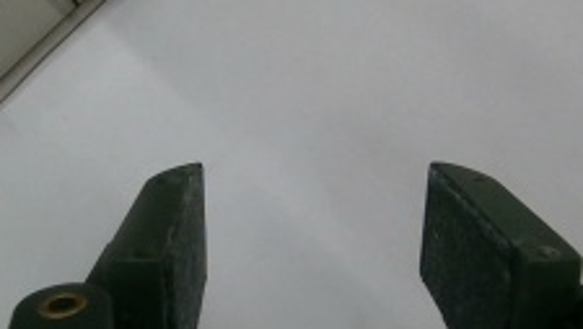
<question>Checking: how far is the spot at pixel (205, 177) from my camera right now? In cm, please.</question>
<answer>18.3 centimeters.</answer>
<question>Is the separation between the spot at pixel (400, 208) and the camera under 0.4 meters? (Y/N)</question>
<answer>Y.</answer>
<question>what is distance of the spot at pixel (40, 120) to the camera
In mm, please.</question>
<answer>194 millimeters.</answer>
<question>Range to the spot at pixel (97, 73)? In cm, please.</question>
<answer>19.8 centimeters.</answer>
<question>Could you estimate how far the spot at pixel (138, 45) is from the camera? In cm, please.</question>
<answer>20.0 centimeters.</answer>
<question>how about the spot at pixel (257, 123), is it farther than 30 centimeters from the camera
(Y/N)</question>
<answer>N.</answer>
